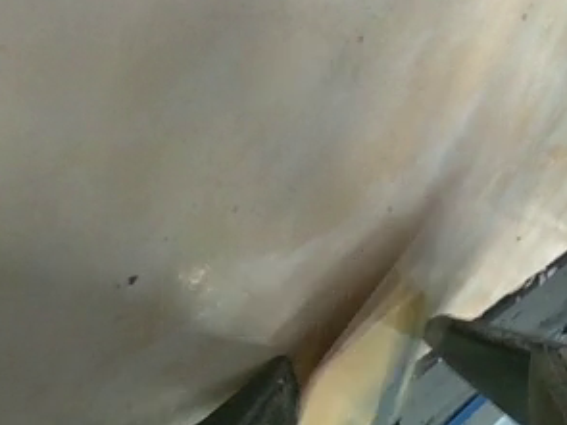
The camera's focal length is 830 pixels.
Which has more distance from the camera: point (x=517, y=27) or point (x=381, y=50)? point (x=517, y=27)
Which has more distance from the camera: point (x=316, y=347) or point (x=114, y=354)? point (x=316, y=347)
Which has more distance from the camera: point (x=341, y=304) or point (x=237, y=329)? point (x=341, y=304)
Tell me the distance from the viewpoint to point (x=393, y=89). In millimetres, please. No need to be exact. 119
For the log: distance between point (x=237, y=329) and point (x=114, y=354) in millimetres? No need to be exact. 26
